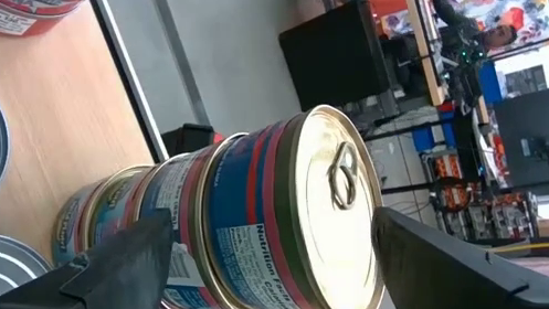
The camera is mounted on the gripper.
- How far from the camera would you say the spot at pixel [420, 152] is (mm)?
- Approximately 4732 mm.
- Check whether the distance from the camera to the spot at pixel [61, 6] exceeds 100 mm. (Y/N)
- Y.
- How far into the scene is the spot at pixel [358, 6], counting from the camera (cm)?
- Approximately 223.3 cm.
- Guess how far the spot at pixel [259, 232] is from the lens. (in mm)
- Approximately 118 mm.
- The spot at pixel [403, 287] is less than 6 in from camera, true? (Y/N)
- Y.
